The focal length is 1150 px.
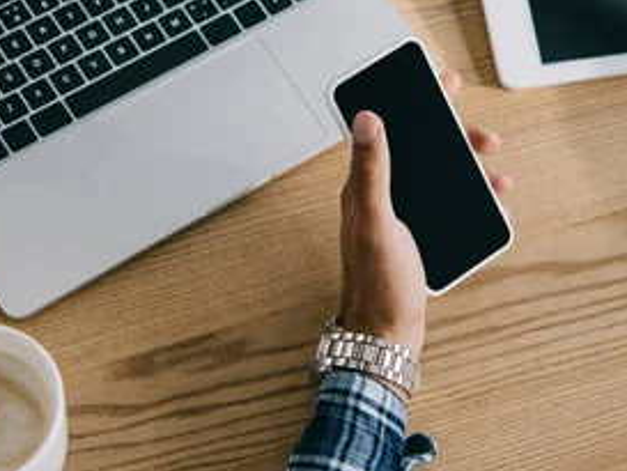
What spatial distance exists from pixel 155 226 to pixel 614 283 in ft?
1.06

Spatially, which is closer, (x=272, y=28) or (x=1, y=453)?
(x=1, y=453)

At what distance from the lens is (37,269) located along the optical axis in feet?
2.57

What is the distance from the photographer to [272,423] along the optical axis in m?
0.78

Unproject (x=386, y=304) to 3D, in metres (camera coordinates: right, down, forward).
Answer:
(0.05, 0.05, 0.76)

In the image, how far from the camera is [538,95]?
856 millimetres

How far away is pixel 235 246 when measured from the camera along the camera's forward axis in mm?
812

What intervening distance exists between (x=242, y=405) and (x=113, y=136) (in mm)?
205

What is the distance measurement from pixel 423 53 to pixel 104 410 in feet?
1.05

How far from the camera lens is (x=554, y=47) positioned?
85 centimetres

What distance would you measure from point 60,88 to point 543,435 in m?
0.41

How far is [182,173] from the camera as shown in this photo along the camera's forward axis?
0.81 metres

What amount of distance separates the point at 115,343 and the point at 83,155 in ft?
0.43

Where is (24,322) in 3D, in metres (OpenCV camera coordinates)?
(-0.19, 0.06, 0.79)

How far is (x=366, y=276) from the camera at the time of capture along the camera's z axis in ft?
2.48

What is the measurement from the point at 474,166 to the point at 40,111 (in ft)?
0.99

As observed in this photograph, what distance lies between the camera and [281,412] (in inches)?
30.7

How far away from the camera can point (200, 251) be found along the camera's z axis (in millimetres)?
811

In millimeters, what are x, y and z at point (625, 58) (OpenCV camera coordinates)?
(237, -134, 853)
